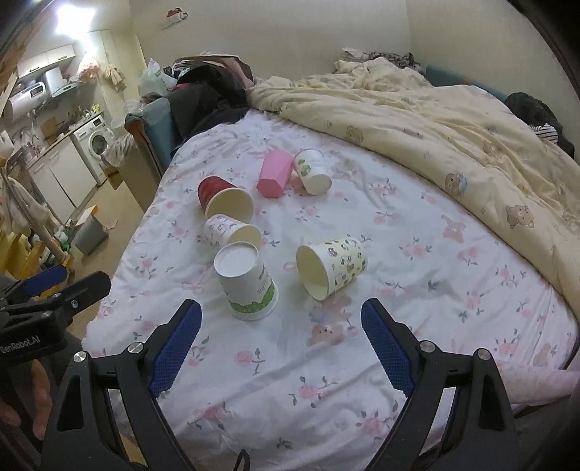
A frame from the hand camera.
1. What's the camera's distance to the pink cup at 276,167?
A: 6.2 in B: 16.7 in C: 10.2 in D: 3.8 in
B: 16.7 in
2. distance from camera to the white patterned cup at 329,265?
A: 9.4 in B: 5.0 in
A: 9.4 in
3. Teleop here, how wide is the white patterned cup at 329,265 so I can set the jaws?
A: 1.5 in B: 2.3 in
B: 2.3 in
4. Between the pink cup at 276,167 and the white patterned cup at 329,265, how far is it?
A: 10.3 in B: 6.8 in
A: 10.3 in
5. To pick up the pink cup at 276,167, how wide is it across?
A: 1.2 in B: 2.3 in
B: 2.3 in
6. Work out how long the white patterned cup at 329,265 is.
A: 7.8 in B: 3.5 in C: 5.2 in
B: 3.5 in
